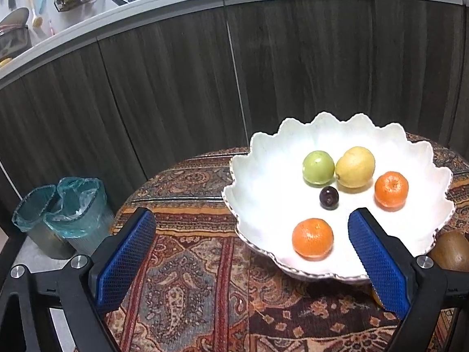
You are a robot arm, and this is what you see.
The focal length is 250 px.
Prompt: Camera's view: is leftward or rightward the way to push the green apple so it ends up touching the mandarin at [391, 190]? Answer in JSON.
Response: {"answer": "rightward"}

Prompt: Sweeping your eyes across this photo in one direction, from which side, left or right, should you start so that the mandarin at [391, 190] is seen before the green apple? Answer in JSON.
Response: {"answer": "right"}

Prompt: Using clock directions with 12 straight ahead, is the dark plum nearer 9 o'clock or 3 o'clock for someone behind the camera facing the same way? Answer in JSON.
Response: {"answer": "3 o'clock"}

